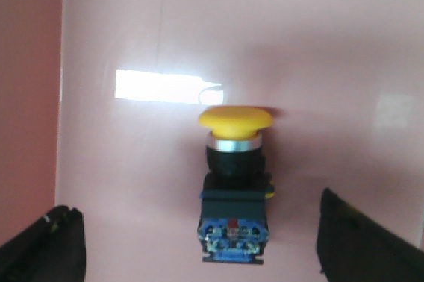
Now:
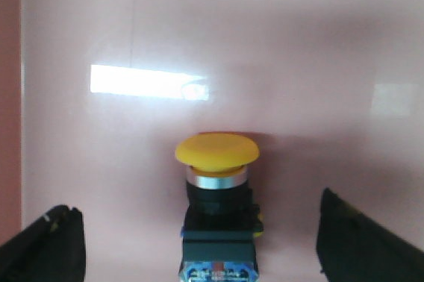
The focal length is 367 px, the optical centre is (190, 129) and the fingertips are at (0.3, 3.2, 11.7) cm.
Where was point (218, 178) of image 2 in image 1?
[235, 142]
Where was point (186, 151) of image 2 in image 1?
[207, 118]
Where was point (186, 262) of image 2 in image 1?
[204, 219]
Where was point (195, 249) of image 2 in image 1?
[213, 207]
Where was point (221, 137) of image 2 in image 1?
[238, 109]
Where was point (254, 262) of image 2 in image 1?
[265, 220]
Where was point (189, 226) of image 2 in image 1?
[207, 187]
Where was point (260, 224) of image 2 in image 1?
[271, 186]
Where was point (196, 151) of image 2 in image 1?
[216, 117]
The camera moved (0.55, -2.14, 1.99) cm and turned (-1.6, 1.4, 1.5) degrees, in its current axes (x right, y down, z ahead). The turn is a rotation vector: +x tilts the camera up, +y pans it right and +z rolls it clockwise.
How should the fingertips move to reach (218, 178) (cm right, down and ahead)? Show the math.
Match in image 1: (235, 142)
Lens distortion: small
With the camera's turn undone = (235, 142) rotated by (1.6, -1.4, -1.5) degrees = (226, 131)
Disparity in y = 131 - 178 = -47 px
Pixels from centre = 131 - 129 = 2 px
Depth = (focal length · move down - pixels from centre · move ahead) / disparity = (367 · (-2.14) - 2 · 1.99) / (-47) = (-785.38 - 3.98) / (-47) = -789.36 / (-47) = 16.8 cm
Right of the camera = (x - centre x) · depth / focal length = (218 - 190) · 16.8 / 367 = 1.3 cm
Down from the camera = (y - centre y) · depth / focal length = (178 - 129) · 16.8 / 367 = 2.2 cm
Offset = (right, down, depth) - fingertips = (1.3, 2.2, 16.8) - (0.3, 3.2, 11.7) = (1.0, -1.0, 5.1) cm
Between the fingers? no
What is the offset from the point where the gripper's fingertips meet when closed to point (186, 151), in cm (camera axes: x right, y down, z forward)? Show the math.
Match in image 1: (207, 118)
Lens distortion: small
With the camera's turn undone = (207, 118) rotated by (1.6, -1.4, -1.5) degrees = (198, 107)
Disparity in y = 107 - 151 = -44 px
Pixels from centre = 107 - 129 = -22 px
Depth = (focal length · move down - pixels from centre · move ahead) / disparity = (367 · (-2.14) - (-22) · 1.99) / (-44) = (-785.38 - (-43.78)) / (-44) = -741.6 / (-44) = 16.9 cm
Right of the camera = (x - centre x) · depth / focal length = (186 - 190) · 16.9 / 367 = -0.2 cm
Down from the camera = (y - centre y) · depth / focal length = (151 - 129) · 16.9 / 367 = 1.0 cm
Offset = (right, down, depth) - fingertips = (-0.2, 1.0, 16.9) - (0.3, 3.2, 11.7) = (-0.5, -2.2, 5.2) cm
Between the fingers? no
